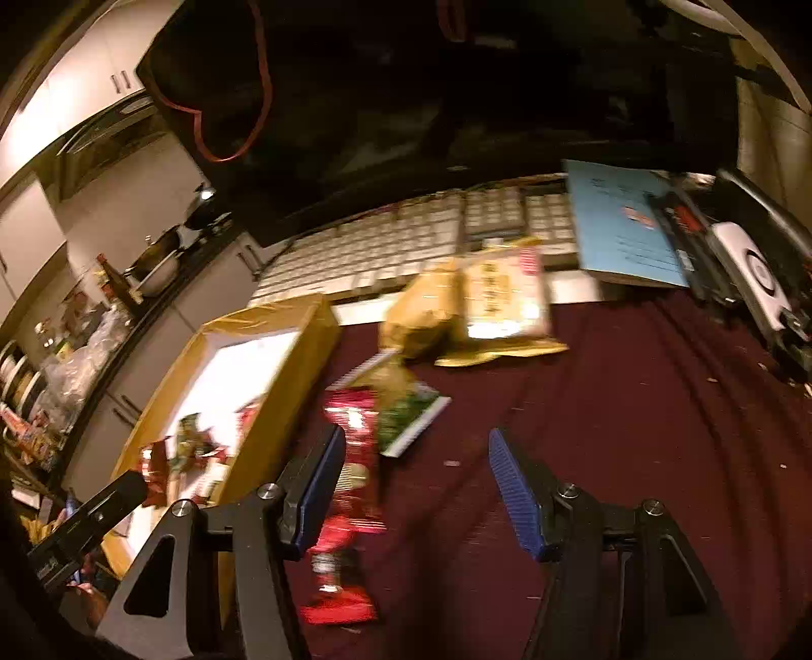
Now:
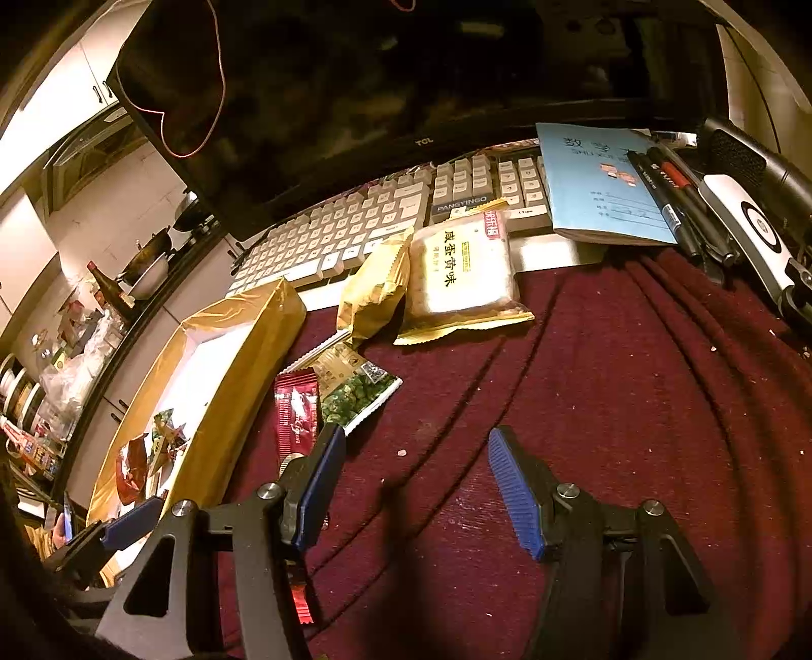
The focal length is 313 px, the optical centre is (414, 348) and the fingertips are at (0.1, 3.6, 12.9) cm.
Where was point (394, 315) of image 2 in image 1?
[441, 338]
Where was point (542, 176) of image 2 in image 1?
[570, 215]
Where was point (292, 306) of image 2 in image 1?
[329, 320]
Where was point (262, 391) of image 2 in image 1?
[301, 401]
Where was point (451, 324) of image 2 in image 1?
[493, 350]
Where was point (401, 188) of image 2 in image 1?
[434, 213]
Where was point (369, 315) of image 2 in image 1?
[416, 337]
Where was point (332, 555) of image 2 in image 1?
[381, 564]
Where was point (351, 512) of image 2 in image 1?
[402, 520]
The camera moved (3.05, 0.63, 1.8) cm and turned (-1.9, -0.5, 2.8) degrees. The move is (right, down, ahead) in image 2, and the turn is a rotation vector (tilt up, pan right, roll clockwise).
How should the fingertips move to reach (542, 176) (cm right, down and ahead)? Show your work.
In image 1: (570, 215)
Lens distortion: too large to triangulate
Estimated depth ~ 21.3 cm
Right of the camera ~ 10.5 cm
Down from the camera ~ -14.1 cm
From the fingertips = (right, down, depth) - fingertips = (10.5, -14.1, 21.3) - (0.1, 3.6, 12.9) = (10.4, -17.7, 8.4) cm
Between the fingers? no
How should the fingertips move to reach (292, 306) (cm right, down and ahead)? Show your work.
In image 1: (329, 320)
Lens distortion: too large to triangulate
Estimated depth ~ 25.4 cm
Right of the camera ~ -10.5 cm
Down from the camera ~ -3.7 cm
From the fingertips = (right, down, depth) - fingertips = (-10.5, -3.7, 25.4) - (0.1, 3.6, 12.9) = (-10.6, -7.3, 12.5) cm
Between the fingers? no
